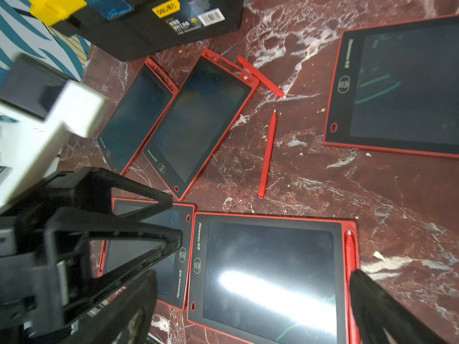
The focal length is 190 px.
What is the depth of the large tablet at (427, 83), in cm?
20.1
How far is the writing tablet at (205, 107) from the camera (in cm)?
31.3
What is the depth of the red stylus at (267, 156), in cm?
25.0
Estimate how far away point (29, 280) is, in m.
0.112
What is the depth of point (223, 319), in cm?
25.5
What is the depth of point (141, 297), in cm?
8.2
